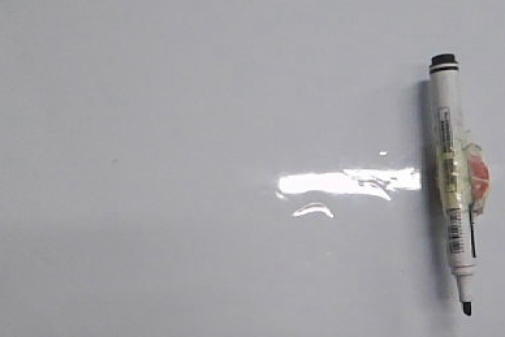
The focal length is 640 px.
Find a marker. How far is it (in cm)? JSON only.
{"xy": [444, 93], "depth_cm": 33.7}
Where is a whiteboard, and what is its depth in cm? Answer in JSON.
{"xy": [167, 182], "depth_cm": 34.1}
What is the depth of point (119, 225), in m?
0.338
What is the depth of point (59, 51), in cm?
33.5
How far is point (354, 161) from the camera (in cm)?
35.3
